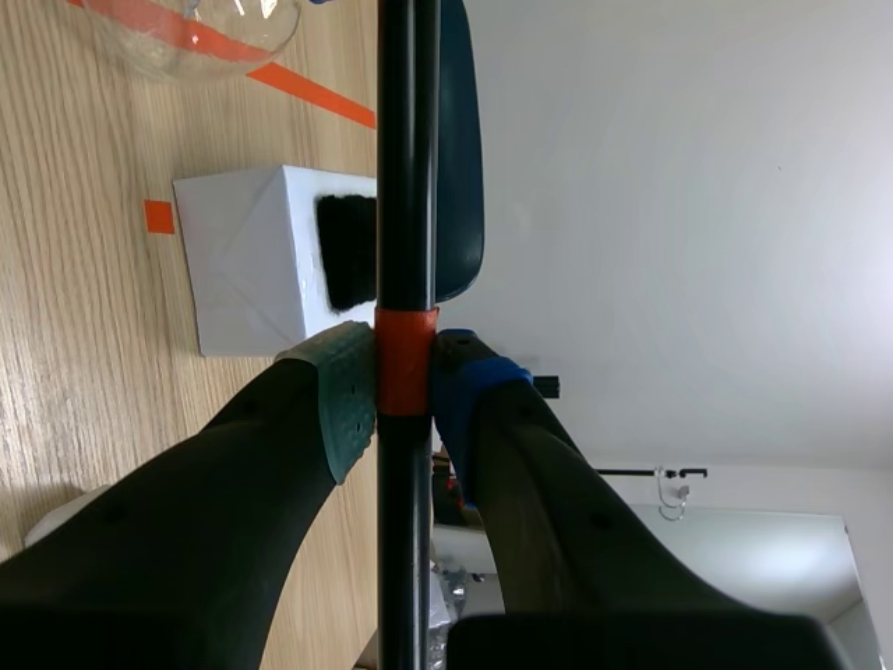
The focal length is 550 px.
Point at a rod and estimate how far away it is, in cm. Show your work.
Pixel: (408, 168)
Endpoints: (374, 334), (433, 335)
Span in pixels = sqrt((433 - 374)^2 + (335 - 334)^2) = 59 px
Real span ≈ 1.3 cm
Distance from the camera = focal length * real span / span in pixels = 550 * 1.3 / 59 = 12.1 cm
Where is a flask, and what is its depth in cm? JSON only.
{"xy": [183, 34], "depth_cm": 28.1}
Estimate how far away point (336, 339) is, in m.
0.113
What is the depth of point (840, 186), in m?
1.350
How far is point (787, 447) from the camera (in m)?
2.148
